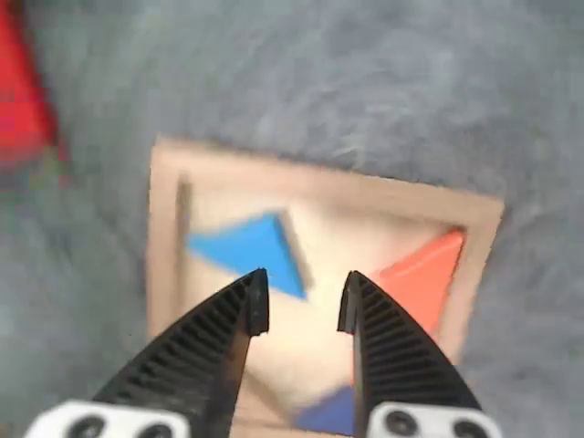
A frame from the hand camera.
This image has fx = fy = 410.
distance camera to the spot at pixel (442, 100)	138 millimeters
distance camera to the spot at pixel (421, 119)	140 millimeters
distance camera to the spot at pixel (69, 23)	132 millimeters
distance camera to the spot at pixel (67, 363)	178 millimeters
distance camera to the spot at pixel (255, 271)	125 millimeters
